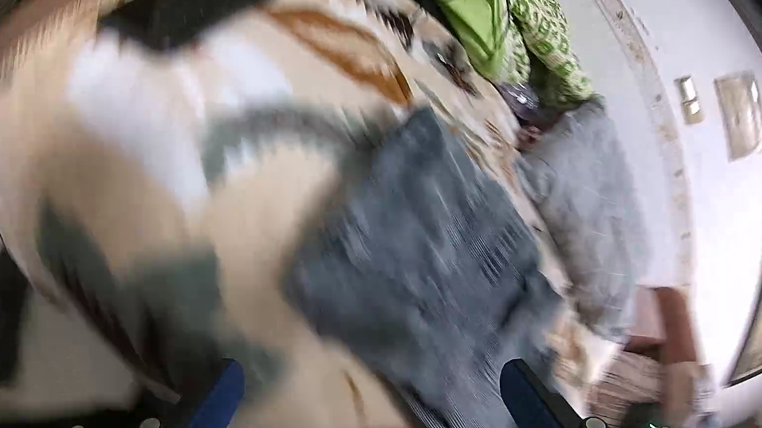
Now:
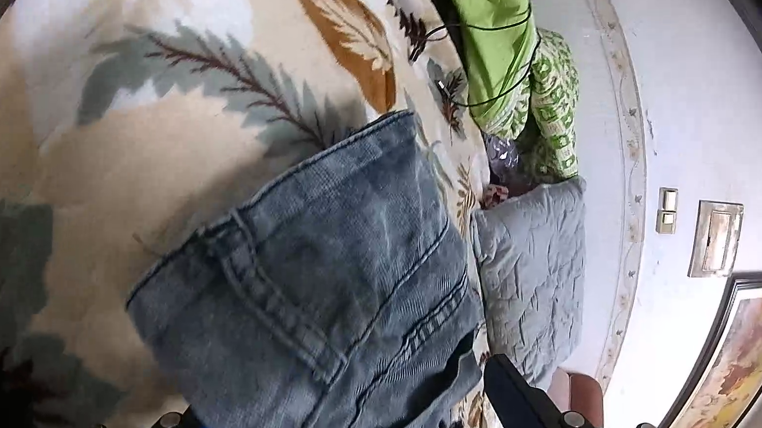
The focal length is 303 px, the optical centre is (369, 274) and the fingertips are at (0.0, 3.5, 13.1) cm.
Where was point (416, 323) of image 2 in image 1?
[486, 260]
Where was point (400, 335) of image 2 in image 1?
[477, 270]
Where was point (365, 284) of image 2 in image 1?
[439, 238]
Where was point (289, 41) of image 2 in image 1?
[318, 83]
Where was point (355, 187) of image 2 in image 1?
[408, 173]
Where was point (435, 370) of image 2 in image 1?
[508, 290]
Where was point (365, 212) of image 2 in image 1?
[420, 186]
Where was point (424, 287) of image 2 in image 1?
[483, 232]
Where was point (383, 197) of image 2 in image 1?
[429, 173]
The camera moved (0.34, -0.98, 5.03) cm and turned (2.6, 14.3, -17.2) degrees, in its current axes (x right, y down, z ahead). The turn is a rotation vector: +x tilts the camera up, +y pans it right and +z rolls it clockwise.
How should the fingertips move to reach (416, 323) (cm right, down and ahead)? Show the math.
Match in image 1: (486, 260)
Lens distortion: small
With the camera's turn undone = (486, 260) rotated by (-2.6, -14.3, 17.2) degrees = (403, 296)
Parallax in y = 296 - 323 = -27 px
Pixels from centre = 296 - 274 = 22 px
Depth = (focal length * move down - pixels from centre * move ahead) / parallax = (303 * (-0.98) - 22 * 5.03) / (-27) = (-296.94 - 110.66) / (-27) = -407.6 / (-27) = 15.1 cm
Right of the camera = (x - centre x) * depth / focal length = (416 - 369) * 15.1 / 303 = 2.3 cm
Down from the camera = (y - centre y) * depth / focal length = (323 - 274) * 15.1 / 303 = 2.4 cm
Offset = (right, down, depth) - fingertips = (2.3, 2.4, 15.1) - (0.0, 3.5, 13.1) = (2.3, -1.1, 2.0) cm
Between the fingers? no
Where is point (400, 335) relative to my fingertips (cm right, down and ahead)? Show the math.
Match in image 1: (477, 270)
Lens distortion: small
With the camera's turn undone = (477, 270) rotated by (-2.6, -14.3, 17.2) degrees = (393, 303)
Parallax in y = 303 - 335 = -32 px
Pixels from centre = 303 - 274 = 29 px
Depth = (focal length * move down - pixels from centre * move ahead) / parallax = (303 * (-0.98) - 29 * 5.03) / (-32) = (-296.94 - 145.87) / (-32) = -442.81 / (-32) = 13.8 cm
Right of the camera = (x - centre x) * depth / focal length = (400 - 369) * 13.8 / 303 = 1.4 cm
Down from the camera = (y - centre y) * depth / focal length = (335 - 274) * 13.8 / 303 = 2.8 cm
Offset = (right, down, depth) - fingertips = (1.4, 2.8, 13.8) - (0.0, 3.5, 13.1) = (1.4, -0.7, 0.7) cm
Between the fingers? maybe
